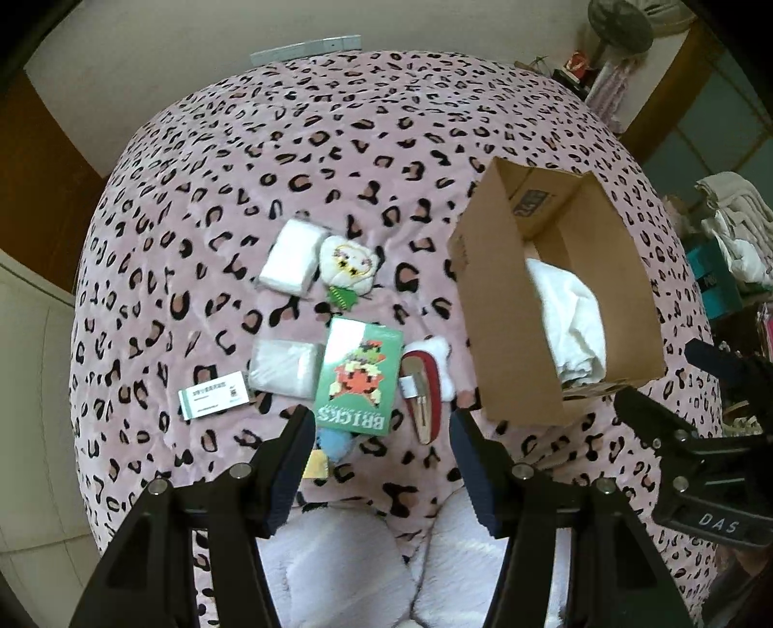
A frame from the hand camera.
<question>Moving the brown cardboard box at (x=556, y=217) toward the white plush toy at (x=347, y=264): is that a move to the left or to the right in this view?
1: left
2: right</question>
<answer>1: left</answer>
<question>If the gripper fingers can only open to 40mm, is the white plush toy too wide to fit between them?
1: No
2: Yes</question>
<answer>2: Yes</answer>
